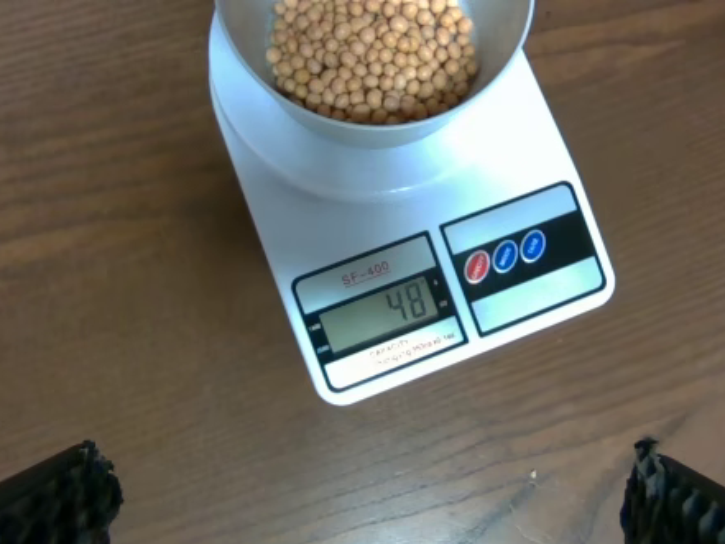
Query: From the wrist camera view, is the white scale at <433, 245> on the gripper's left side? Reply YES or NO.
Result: NO
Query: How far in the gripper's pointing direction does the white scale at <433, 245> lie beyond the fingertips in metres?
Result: 0.167m
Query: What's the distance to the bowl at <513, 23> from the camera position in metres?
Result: 0.204m
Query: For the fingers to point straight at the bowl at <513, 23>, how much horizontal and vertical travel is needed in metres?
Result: 0.054m to the right; 0.077m up
